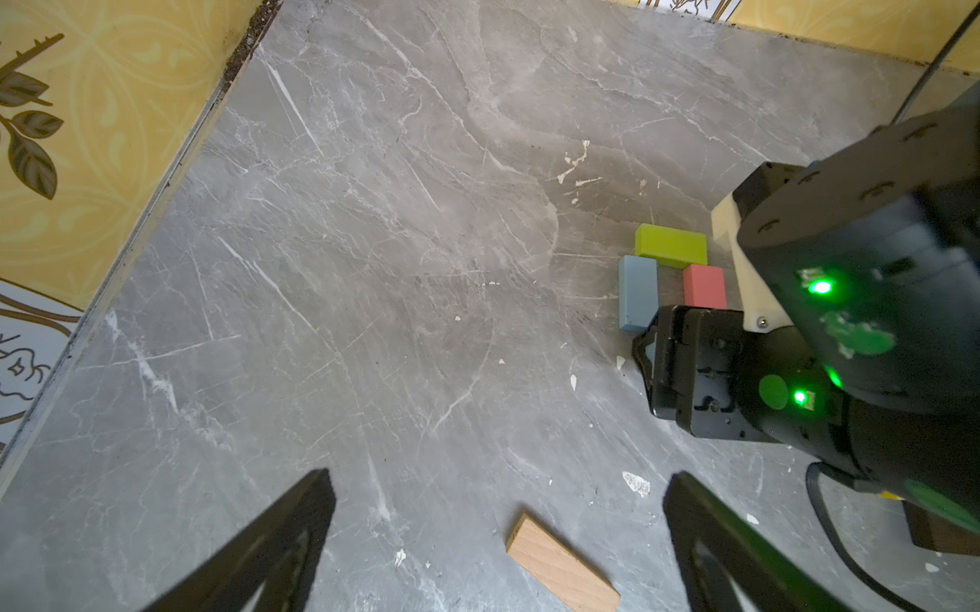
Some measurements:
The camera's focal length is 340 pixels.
[request] Planning a pinch grasp: is the green block at column 679, row 247 narrower than the 70 millimetres finger gap?
Options: No | Yes
[reply] Yes
[request] How long is the green block at column 679, row 247, as best you can tell?
Options: 64 millimetres | 128 millimetres
[reply] 64 millimetres
[request] Calculate the distance from the green block at column 679, row 247 to the wood block at column 702, row 277.
Options: 20 millimetres | 31 millimetres | 13 millimetres | 48 millimetres
[reply] 31 millimetres
